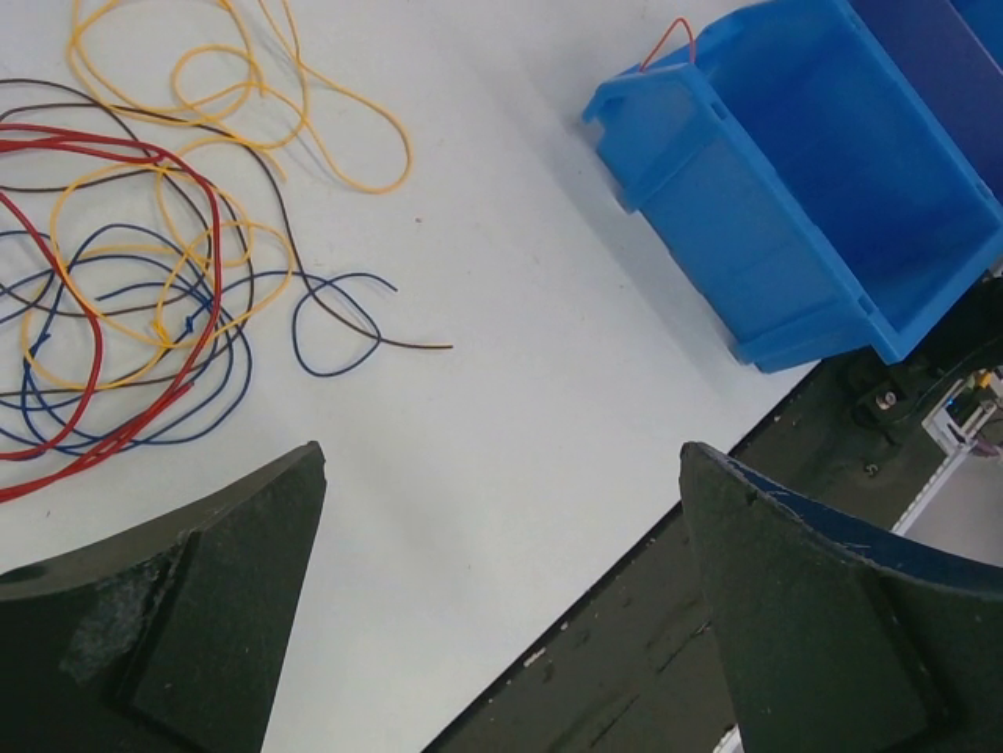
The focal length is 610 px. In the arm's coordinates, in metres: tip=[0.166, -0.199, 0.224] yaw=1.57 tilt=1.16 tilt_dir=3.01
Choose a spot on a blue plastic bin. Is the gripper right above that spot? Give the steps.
Blue plastic bin: pixel (831, 212)
Going straight down, the gripper lands at: (398, 505)
Gap right in the picture ≈ 0.318 m
Gap up in the picture ≈ 0.221 m
Picture right, in the arm's axes = (cos(yaw), sin(yaw)) = (cos(1.57), sin(1.57)) = (0.001, 1.000)
Picture up, in the arm's axes = (-sin(yaw), cos(yaw)) = (-1.000, 0.001)
Move = gap right × picture right + gap up × picture up = 0.318 × (0.001, 1.000) + 0.221 × (-1.000, 0.001) = (-0.221, 0.318) m
New position = tip + move = (0.166, -0.199) + (-0.221, 0.318) = (-0.055, 0.119) m
Distance to move = √((-0.221)² + 0.318²) = 0.387 m
Lined up (within 0.02 m)? 0.387 ≥ 0.02, so no
